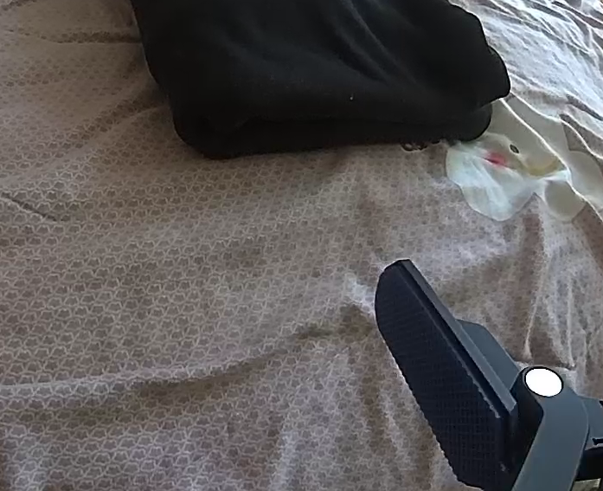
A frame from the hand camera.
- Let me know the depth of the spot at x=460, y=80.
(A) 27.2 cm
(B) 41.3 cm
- A
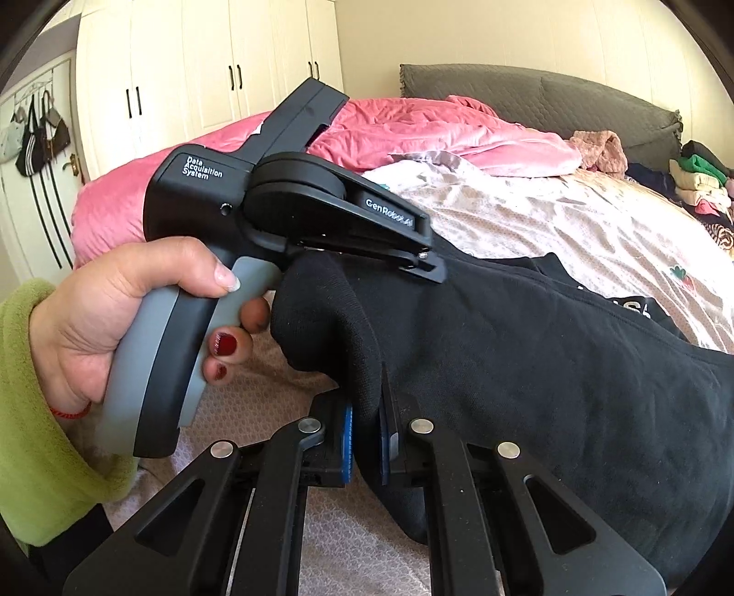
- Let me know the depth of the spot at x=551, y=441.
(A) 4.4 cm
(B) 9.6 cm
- B
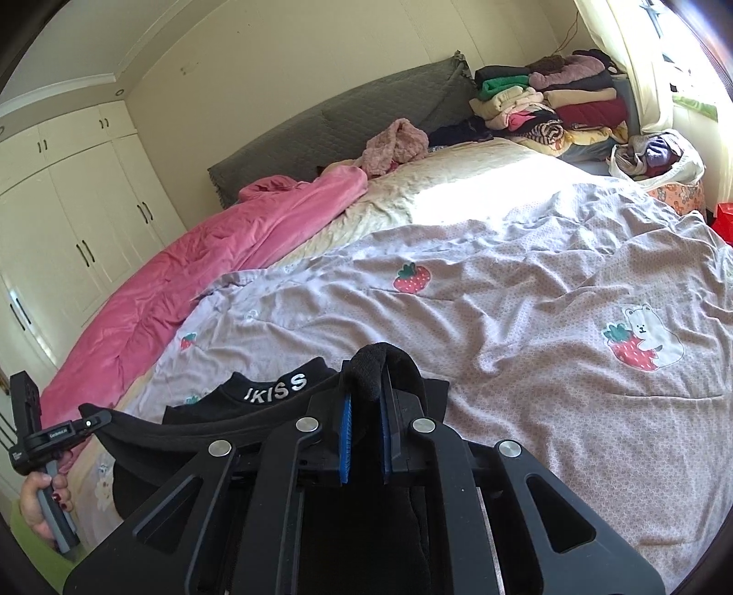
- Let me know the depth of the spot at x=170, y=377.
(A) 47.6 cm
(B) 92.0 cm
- A
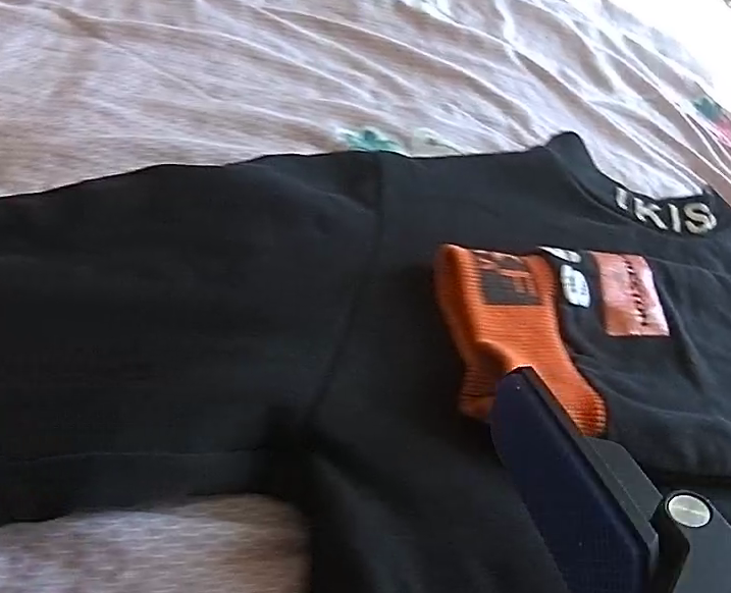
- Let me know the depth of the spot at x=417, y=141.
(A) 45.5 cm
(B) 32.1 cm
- B
